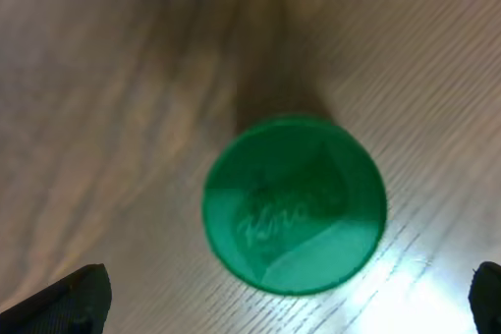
| the green-lidded jar width | 2.5 inches. |
| camera depth of the green-lidded jar | 4.3 inches. |
